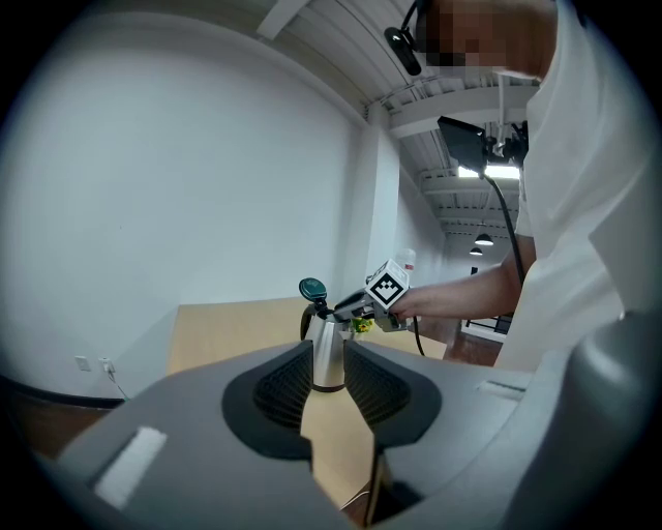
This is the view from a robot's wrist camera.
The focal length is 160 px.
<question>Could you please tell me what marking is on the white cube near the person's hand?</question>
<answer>A black-and-white square code</answer>
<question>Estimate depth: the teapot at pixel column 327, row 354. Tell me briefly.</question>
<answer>That's 0.35 m.</answer>
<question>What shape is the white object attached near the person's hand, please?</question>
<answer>A cube</answer>
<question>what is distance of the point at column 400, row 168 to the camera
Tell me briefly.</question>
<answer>About 2.04 m.</answer>
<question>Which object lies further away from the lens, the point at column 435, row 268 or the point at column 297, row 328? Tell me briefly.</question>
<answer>The point at column 435, row 268 is the more distant one.</answer>
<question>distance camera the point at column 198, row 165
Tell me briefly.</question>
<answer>Approximately 0.61 m.</answer>
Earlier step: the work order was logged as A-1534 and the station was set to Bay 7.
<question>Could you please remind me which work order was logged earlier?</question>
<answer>The work order logged earlier was A-1534.</answer>
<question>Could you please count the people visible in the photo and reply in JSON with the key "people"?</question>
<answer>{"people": 1}</answer>
